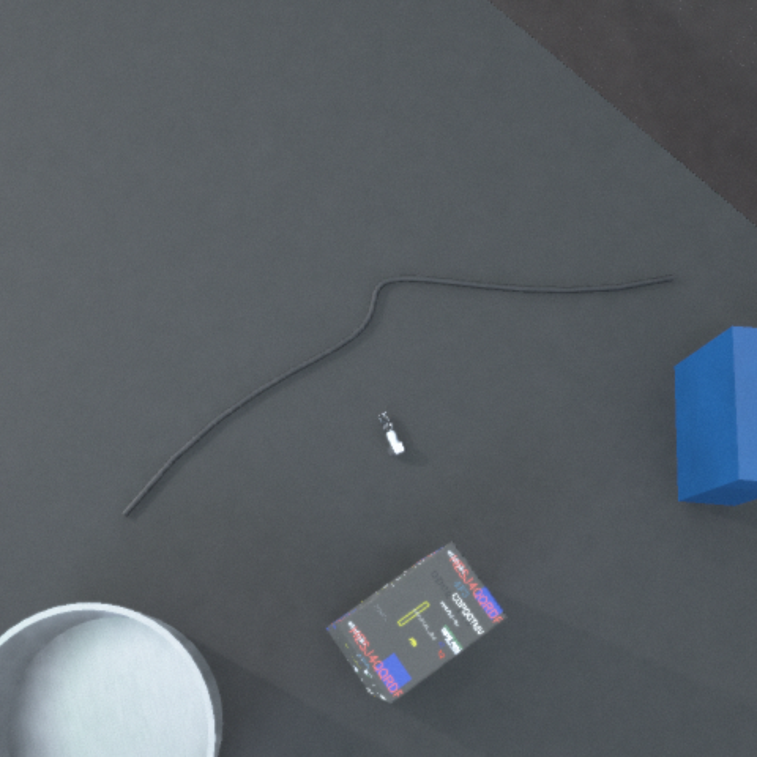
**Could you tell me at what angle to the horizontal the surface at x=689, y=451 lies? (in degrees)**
90

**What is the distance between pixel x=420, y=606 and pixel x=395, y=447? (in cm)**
12.6

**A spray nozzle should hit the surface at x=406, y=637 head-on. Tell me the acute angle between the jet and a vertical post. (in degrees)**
0

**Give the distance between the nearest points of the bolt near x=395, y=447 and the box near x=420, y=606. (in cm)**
6.0

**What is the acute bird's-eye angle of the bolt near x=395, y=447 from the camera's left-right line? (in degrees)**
68

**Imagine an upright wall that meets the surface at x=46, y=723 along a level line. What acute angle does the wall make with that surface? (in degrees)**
90

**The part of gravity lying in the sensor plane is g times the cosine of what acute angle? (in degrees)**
73

